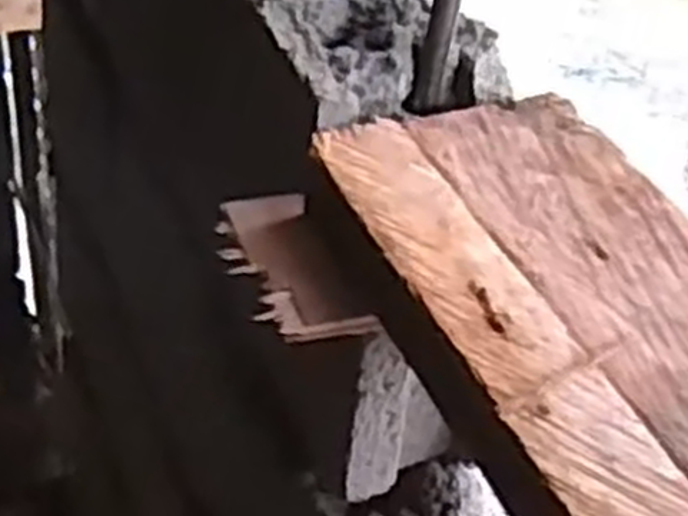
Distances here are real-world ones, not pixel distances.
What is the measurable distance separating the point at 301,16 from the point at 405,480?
233 mm

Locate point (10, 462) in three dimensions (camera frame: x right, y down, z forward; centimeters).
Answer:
(-46.9, 28.8, 160.1)

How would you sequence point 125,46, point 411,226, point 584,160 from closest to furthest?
1. point 411,226
2. point 584,160
3. point 125,46

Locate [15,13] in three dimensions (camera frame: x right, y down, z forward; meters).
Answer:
(-0.352, -0.262, 1.223)

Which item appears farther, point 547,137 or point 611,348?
point 547,137

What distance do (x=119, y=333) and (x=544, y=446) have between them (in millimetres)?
674

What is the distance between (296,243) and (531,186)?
9.3 centimetres

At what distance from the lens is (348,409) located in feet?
1.628

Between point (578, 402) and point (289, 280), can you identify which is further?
point (289, 280)

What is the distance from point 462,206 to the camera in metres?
0.424

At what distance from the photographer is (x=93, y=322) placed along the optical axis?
1.053 metres

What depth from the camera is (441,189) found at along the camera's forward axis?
0.431 m

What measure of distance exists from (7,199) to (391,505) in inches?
61.39

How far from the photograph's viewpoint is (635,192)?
44.3cm

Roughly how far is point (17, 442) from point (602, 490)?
1389 millimetres

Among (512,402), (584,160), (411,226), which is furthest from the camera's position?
(584,160)

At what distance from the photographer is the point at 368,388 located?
48.6 cm

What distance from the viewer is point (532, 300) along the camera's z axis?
391 millimetres

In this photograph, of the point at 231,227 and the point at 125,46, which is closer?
the point at 231,227

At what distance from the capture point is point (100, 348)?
1.042 m

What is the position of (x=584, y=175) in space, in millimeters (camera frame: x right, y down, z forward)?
(92, -32, 447)

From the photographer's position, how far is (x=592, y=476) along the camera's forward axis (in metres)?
0.339

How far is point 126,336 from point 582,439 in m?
0.659
